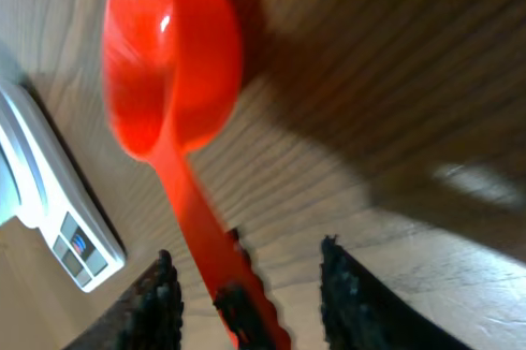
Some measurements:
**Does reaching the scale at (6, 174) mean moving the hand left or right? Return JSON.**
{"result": "left"}

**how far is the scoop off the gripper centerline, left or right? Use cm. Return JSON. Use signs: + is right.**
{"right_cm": -3.0}

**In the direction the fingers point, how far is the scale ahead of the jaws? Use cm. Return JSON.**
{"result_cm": 18.9}

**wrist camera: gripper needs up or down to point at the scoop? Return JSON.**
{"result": "up"}

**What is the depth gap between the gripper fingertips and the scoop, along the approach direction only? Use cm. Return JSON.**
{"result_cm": 5.0}

